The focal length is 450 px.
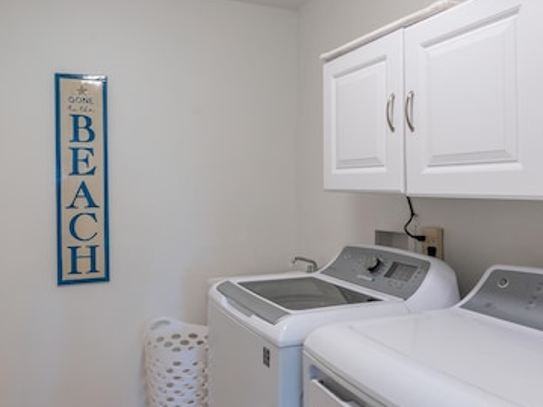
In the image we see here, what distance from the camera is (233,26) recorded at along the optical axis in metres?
2.56

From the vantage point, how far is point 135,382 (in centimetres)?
234

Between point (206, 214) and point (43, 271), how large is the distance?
895 millimetres

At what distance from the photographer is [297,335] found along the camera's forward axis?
1.26 meters

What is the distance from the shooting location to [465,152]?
1.31 meters

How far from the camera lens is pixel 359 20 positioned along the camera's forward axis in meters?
2.24

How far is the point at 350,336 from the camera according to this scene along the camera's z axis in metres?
1.11

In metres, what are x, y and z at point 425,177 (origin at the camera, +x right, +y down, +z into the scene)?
(0.47, -0.08, 1.44)

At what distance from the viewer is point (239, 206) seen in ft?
8.55

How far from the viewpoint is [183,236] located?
2452 mm

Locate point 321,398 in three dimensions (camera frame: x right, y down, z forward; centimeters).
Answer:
(11, 47, 111)

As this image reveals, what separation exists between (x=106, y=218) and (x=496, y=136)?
1.78 m

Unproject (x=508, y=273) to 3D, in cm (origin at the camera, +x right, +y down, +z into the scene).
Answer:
(67, 20, 137)

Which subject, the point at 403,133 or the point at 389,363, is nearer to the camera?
the point at 389,363

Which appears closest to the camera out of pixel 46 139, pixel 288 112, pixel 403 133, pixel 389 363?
pixel 389 363

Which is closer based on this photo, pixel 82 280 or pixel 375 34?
pixel 375 34

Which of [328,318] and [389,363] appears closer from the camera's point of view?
[389,363]

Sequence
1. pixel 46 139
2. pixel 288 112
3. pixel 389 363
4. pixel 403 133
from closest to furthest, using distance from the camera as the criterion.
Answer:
pixel 389 363 → pixel 403 133 → pixel 46 139 → pixel 288 112

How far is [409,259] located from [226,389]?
0.79 m

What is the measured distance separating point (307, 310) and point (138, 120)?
1.48 meters

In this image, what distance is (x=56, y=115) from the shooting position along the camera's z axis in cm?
214

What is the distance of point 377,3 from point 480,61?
1021 mm

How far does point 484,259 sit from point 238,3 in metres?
1.87
